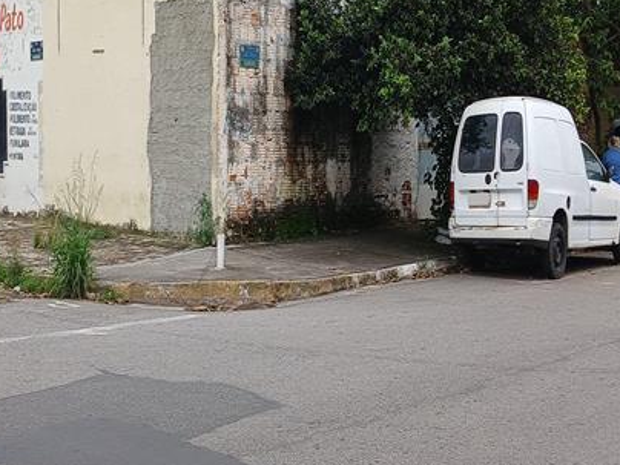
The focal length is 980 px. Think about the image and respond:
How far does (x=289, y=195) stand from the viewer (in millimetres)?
15442

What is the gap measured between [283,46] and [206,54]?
1377 mm

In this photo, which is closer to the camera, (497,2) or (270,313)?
(270,313)

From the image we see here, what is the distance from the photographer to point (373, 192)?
1714 cm

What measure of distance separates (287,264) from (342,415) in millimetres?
6848

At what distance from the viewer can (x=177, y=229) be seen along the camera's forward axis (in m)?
15.1

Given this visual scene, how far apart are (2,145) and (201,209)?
582cm

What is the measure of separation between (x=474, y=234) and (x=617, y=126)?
20.9 ft

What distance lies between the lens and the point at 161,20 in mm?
15121

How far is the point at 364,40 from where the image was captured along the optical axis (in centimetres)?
1467

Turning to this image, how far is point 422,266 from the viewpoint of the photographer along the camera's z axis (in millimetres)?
13823

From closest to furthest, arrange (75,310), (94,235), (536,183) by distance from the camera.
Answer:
1. (75,310)
2. (536,183)
3. (94,235)

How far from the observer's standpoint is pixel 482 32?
1432 centimetres

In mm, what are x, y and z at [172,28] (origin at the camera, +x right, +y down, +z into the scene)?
(-2116, -3152, 14943)

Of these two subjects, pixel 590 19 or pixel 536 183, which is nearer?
pixel 536 183

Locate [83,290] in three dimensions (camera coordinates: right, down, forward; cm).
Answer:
(-260, 67, 1120)

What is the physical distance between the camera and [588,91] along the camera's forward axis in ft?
62.0

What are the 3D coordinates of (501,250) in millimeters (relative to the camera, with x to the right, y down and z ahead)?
(2741, 253, 14533)

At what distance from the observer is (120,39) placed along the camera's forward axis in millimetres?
15839

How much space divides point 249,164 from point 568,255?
16.3 feet

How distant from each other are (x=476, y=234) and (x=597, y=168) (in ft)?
8.17

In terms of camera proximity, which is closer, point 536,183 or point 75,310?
point 75,310

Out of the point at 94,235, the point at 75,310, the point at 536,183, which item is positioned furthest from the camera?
the point at 94,235
